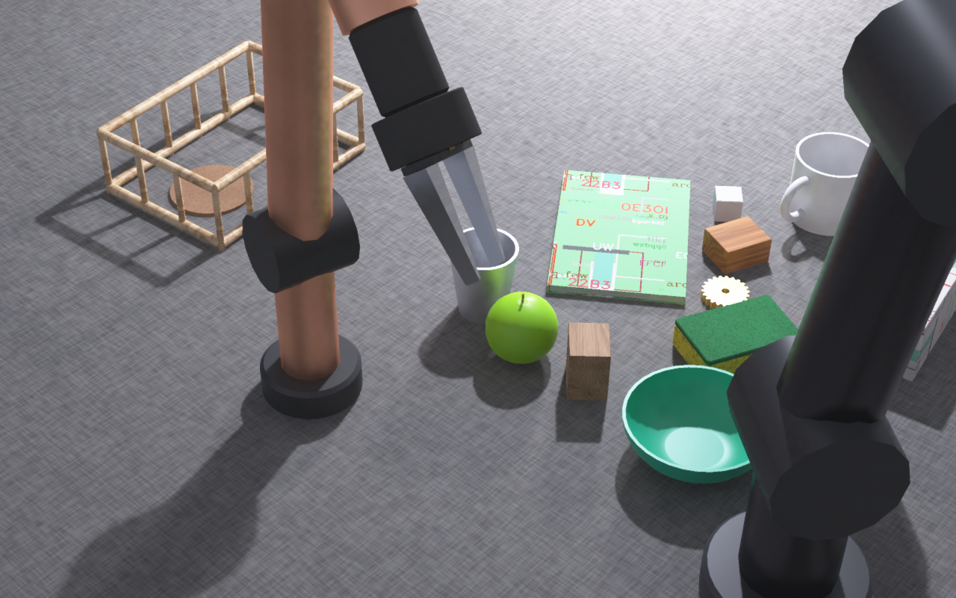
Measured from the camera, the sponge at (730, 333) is 151 centimeters away.
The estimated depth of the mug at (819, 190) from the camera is 165 centimeters.
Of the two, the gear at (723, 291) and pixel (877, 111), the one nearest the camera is pixel (877, 111).
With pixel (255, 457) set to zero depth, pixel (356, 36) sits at -38 centimeters.
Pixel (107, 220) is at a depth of 169 centimeters.
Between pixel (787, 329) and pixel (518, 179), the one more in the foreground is pixel (787, 329).
